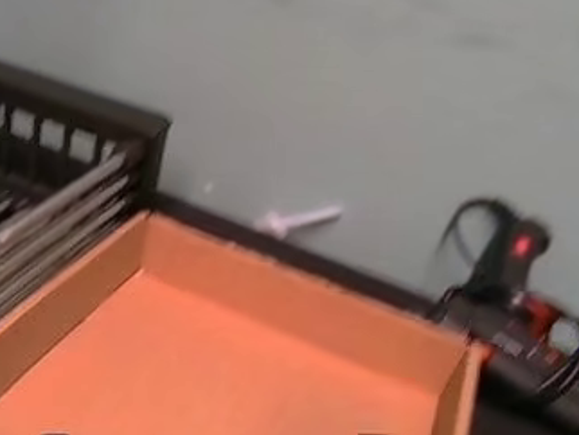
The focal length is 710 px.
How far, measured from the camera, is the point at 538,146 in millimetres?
438

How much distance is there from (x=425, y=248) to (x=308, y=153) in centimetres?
10.0

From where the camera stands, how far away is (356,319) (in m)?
0.394

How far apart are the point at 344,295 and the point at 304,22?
18.0 cm

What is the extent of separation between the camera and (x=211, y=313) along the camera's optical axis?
1.345 ft

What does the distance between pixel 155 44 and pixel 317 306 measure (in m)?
0.230

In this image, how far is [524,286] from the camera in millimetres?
411

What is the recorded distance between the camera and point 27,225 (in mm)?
305

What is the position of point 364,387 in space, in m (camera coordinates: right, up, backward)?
(0.039, -0.092, -0.387)

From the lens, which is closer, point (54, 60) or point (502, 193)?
point (502, 193)

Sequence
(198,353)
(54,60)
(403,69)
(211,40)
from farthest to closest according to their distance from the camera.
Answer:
1. (54,60)
2. (211,40)
3. (403,69)
4. (198,353)

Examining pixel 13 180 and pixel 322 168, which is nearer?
pixel 13 180

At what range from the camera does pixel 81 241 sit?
0.372 m

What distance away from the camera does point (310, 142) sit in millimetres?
487

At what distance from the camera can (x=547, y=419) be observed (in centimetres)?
38.9

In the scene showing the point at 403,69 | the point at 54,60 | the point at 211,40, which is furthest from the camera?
the point at 54,60

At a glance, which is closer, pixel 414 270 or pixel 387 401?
pixel 387 401

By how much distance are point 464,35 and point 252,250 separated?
0.619 feet

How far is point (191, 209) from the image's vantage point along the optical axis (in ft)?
1.712

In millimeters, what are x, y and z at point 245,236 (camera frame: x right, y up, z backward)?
(-32, -14, -504)

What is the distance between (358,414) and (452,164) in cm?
17.5

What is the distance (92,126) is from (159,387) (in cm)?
16.6

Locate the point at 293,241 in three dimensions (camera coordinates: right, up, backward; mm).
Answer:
(2, -18, -515)
